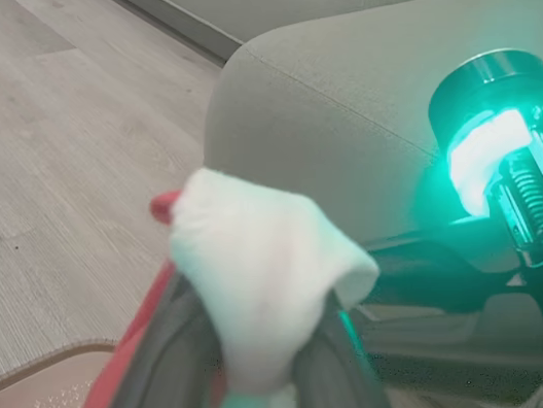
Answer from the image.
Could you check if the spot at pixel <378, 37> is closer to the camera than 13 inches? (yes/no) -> No.
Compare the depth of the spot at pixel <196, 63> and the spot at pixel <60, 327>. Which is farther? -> spot at pixel <196, 63>
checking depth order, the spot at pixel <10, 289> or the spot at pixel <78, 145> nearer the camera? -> spot at pixel <10, 289>
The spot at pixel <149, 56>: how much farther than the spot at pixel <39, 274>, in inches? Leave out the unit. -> 24.7
